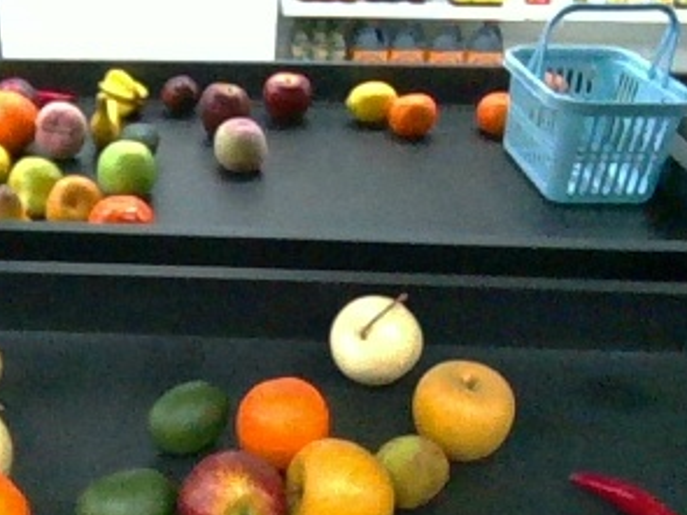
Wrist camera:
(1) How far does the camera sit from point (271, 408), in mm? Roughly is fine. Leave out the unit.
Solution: 769
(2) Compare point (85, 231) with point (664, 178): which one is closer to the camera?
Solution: point (85, 231)
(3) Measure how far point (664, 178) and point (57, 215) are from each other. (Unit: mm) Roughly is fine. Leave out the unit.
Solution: 837
